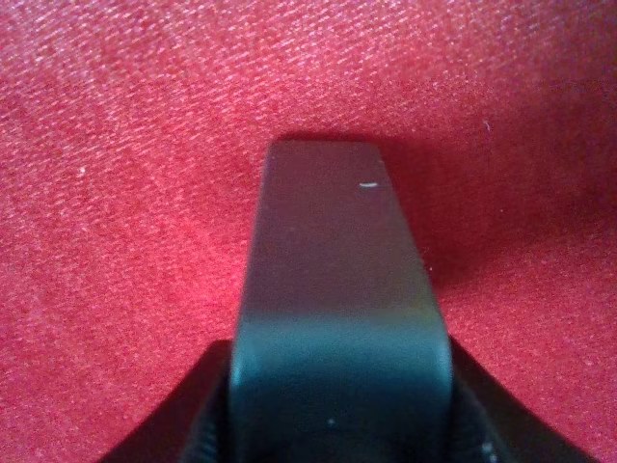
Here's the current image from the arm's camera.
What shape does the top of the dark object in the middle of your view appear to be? a tapering trapezoid
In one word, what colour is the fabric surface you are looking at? Red
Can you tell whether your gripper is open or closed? No, this view doesn't show clearly whether it is open or closed.
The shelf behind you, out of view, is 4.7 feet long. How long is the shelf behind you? 4.7 feet
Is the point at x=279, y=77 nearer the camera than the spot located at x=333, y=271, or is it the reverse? the spot located at x=333, y=271
